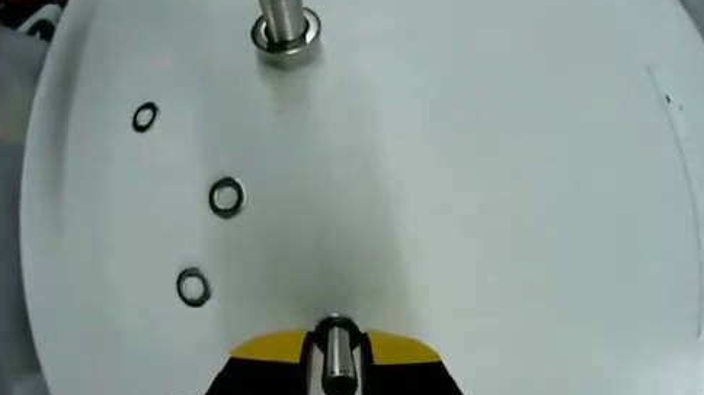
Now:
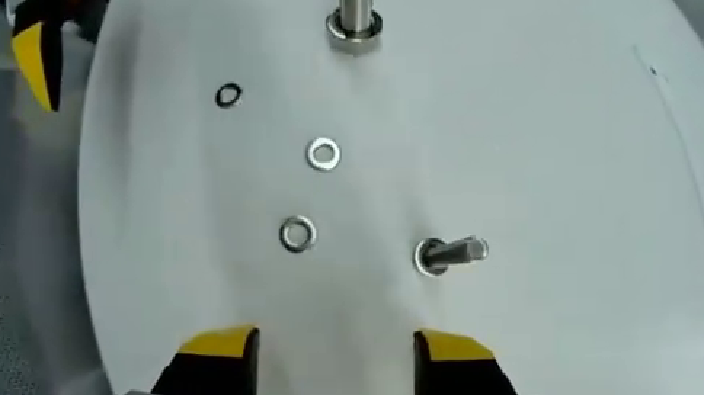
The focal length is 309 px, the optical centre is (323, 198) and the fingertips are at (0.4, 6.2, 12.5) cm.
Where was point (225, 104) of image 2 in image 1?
[141, 128]
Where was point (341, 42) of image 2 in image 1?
[267, 55]
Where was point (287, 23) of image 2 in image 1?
[219, 30]
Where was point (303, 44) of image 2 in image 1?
[231, 57]
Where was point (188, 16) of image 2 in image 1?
[128, 22]
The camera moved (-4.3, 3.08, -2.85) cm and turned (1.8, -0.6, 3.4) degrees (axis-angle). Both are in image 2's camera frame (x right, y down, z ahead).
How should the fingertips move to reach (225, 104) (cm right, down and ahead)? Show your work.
In image 1: (141, 128)
Lens distortion: too large to triangulate
Depth by eye ≈ 18.4 cm
Right of the camera ≈ -6.2 cm
Down from the camera ≈ -6.0 cm
From the fingertips = (right, down, depth) - fingertips = (-6.2, -6.0, 18.4) - (0.4, 6.2, 12.5) = (-6.6, -12.2, 5.9) cm
Between the fingers? no
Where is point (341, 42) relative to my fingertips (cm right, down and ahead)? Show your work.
In image 1: (267, 55)
Lens distortion: too large to triangulate
Depth by eye ≈ 17.9 cm
Right of the camera ≈ 1.1 cm
Down from the camera ≈ -9.9 cm
From the fingertips = (right, down, depth) - fingertips = (1.1, -9.9, 17.9) - (0.4, 6.2, 12.5) = (0.7, -16.1, 5.4) cm
Between the fingers? no
